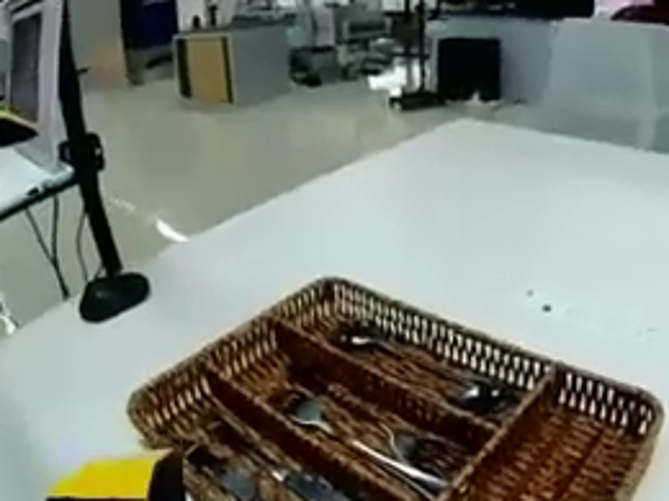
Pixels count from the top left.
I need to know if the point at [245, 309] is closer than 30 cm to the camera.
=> No
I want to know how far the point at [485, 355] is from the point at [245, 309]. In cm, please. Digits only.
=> 29
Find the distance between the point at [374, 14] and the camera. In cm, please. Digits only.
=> 560
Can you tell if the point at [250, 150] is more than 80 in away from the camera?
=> Yes
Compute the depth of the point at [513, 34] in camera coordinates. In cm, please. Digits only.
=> 406
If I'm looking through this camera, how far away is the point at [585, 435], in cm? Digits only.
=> 37
